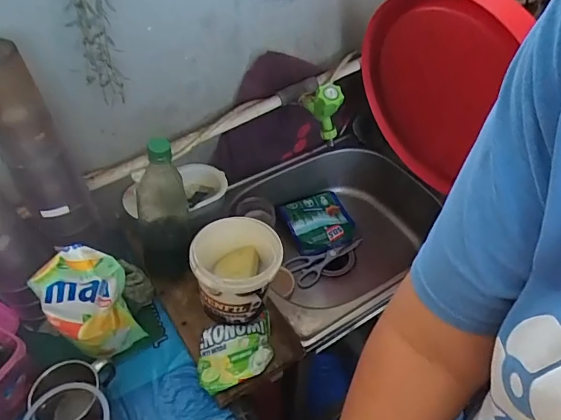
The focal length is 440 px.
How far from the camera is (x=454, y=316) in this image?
0.991 ft

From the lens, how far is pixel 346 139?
3.339ft

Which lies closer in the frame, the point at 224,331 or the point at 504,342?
the point at 504,342

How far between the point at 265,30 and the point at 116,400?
2.270 feet

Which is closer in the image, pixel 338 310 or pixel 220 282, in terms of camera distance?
pixel 220 282

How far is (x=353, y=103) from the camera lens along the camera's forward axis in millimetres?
938

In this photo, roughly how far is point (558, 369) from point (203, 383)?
1.643ft

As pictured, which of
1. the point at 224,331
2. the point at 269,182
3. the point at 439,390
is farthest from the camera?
the point at 269,182

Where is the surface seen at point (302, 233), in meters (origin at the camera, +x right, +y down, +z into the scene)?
(0.051, 0.054, 1.003)

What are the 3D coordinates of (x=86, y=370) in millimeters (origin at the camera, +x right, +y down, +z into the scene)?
(-265, 220, 595)

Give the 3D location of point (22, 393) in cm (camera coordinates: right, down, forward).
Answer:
(-35.6, 25.4, 60.1)

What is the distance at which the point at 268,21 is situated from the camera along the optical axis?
0.811m

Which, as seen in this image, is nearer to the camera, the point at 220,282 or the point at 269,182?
the point at 220,282

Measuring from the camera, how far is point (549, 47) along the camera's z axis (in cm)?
21.0

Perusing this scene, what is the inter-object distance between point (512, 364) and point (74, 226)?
57.8cm

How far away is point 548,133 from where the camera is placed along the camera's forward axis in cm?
20.9

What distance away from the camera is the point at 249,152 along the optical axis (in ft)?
3.115

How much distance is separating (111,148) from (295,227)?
43.4cm

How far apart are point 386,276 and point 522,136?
2.546 feet

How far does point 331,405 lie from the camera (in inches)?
48.33

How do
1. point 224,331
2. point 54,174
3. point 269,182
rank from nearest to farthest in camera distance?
point 54,174
point 224,331
point 269,182

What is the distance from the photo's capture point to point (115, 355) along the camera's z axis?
0.665 metres

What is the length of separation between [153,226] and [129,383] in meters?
0.250
